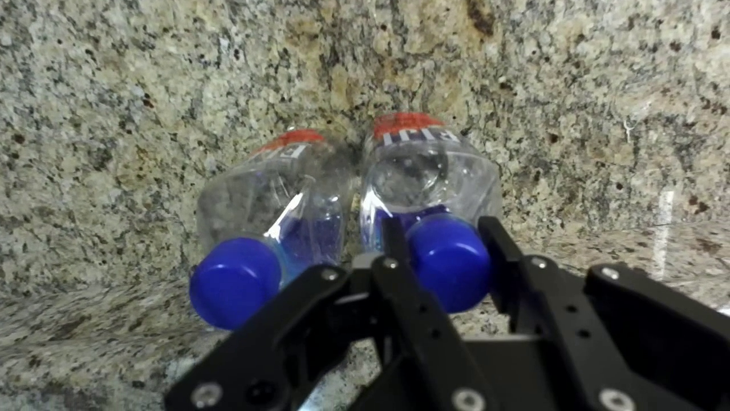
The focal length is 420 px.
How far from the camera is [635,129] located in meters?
0.299

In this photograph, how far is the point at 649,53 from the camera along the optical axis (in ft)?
0.925

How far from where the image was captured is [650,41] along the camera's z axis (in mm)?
279

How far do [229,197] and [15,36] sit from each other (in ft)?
0.780

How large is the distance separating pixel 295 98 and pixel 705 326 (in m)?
0.263

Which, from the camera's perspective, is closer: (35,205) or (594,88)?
(594,88)

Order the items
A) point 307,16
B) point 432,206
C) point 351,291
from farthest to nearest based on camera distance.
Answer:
point 307,16
point 432,206
point 351,291

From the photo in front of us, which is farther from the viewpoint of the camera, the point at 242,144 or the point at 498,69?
the point at 242,144

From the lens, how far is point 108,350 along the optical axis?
0.252 meters

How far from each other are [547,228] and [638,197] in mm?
69

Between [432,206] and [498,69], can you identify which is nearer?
[432,206]

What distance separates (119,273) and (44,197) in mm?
82

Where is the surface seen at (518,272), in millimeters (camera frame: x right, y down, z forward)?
(47, 21, 131)

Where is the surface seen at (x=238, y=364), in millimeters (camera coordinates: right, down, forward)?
(-27, 33, 87)

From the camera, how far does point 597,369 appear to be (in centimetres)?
7.6

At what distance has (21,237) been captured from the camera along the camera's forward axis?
0.345 metres

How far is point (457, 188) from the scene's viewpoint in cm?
17.9

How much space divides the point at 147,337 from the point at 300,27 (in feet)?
0.729

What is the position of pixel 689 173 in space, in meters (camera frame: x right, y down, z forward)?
(0.238, -0.024, 0.309)

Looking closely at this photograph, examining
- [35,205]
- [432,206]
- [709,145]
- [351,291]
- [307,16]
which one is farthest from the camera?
[35,205]

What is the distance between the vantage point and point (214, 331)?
253 mm

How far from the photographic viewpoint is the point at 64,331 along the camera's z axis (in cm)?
30.0

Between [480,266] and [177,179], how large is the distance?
263 mm
